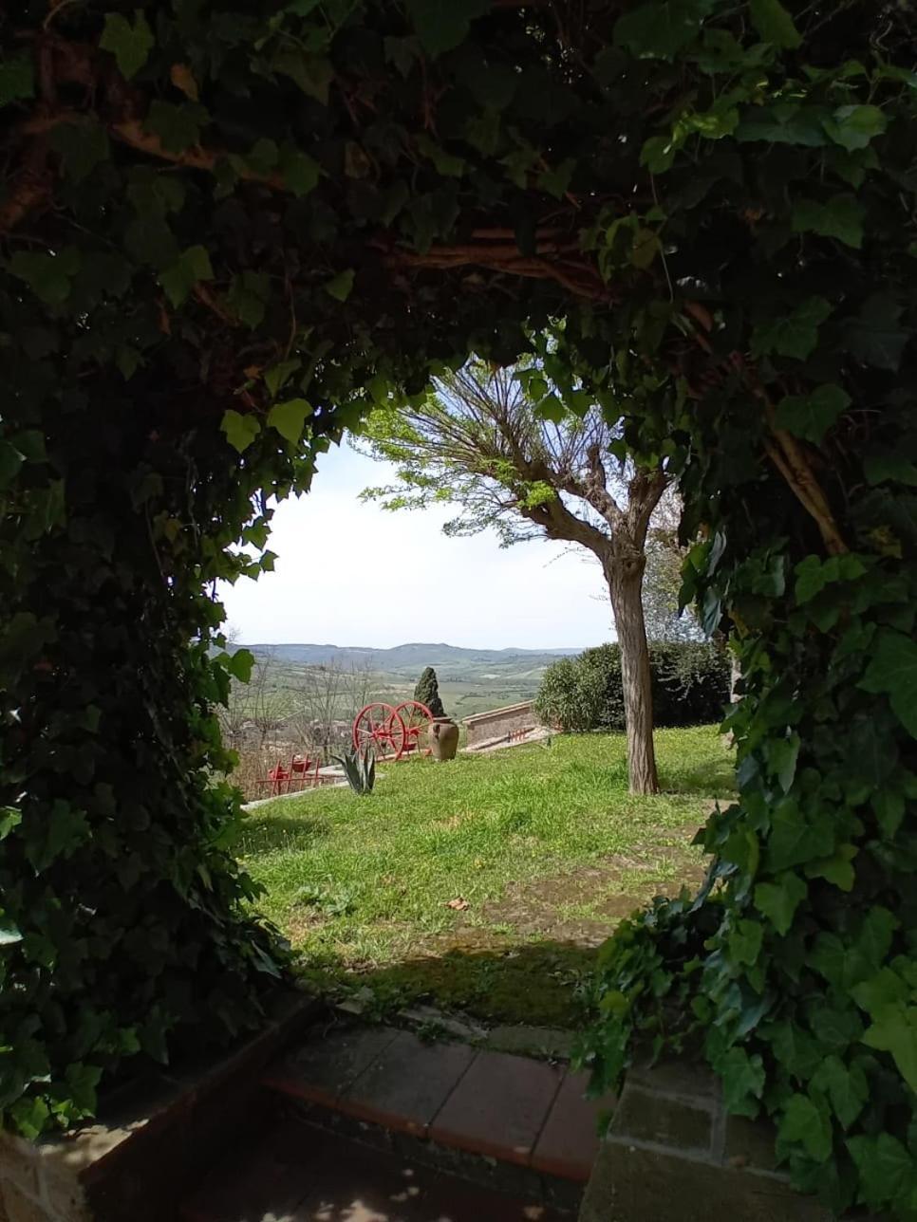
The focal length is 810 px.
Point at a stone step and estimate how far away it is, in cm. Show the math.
Pixel: (448, 1098)
Opposite edges: (276, 1064), (597, 1132)
Size in pixels = sqrt((597 - 276)^2 + (1132 - 1064)^2) = 328 px
Actual size ≈ 92.0 cm
Depth = focal length * actual size / size in pixels = 810 * 92.0 / 328 = 227.2 cm
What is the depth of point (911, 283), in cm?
157.7
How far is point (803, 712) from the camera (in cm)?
172.1
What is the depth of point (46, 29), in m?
1.477
